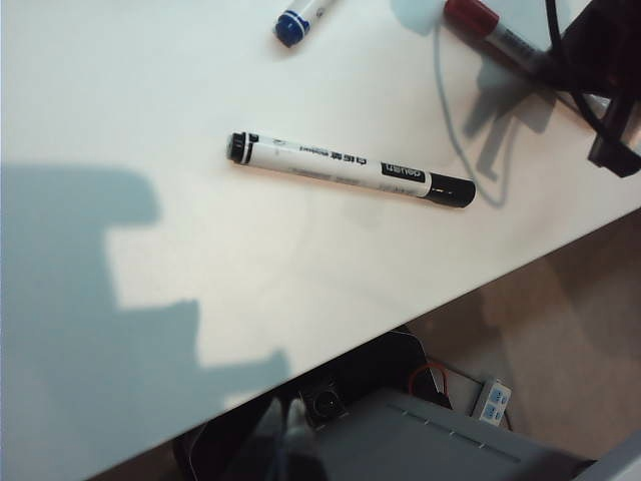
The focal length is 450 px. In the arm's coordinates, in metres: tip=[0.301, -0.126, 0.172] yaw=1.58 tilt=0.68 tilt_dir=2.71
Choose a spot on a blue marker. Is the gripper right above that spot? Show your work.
Blue marker: at (298, 17)
Where the gripper would land: (215, 341)
Gap right in the image ≈ 0.032 m
Gap up in the image ≈ 0.166 m
Image right, in the arm's axes = (cos(yaw), sin(yaw)) = (cos(1.58), sin(1.58)) = (-0.009, 1.000)
Image up, in the arm's axes = (-sin(yaw), cos(yaw)) = (-1.000, -0.009)
Move = gap right · image right + gap up · image up = 0.032 · (-0.009, 1.000) + 0.166 · (-1.000, -0.009) = (-0.166, 0.031) m
New position = tip + move = (0.301, -0.126) + (-0.166, 0.031) = (0.135, -0.095) m
Distance to move = √((-0.166)² + 0.031²) = 0.169 m
Lined up (within 0.02 m)? 0.169 ≥ 0.02, so no
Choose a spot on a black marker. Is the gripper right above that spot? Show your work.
Black marker: at (247, 149)
Where the gripper would land: (215, 341)
Gap right in the image ≈ 0.009 m
Gap up in the image ≈ 0.095 m
Image right, in the arm's axes = (cos(yaw), sin(yaw)) = (cos(1.58), sin(1.58)) = (-0.009, 1.000)
Image up, in the arm's axes = (-sin(yaw), cos(yaw)) = (-1.000, -0.009)
Move = gap right · image right + gap up · image up = 0.009 · (-0.009, 1.000) + 0.095 · (-1.000, -0.009) = (-0.095, 0.008) m
New position = tip + move = (0.301, -0.126) + (-0.095, 0.008) = (0.206, -0.118) m
Distance to move = √((-0.095)² + 0.008²) = 0.095 m
Lined up (within 0.02 m)? 0.095 ≥ 0.02, so no
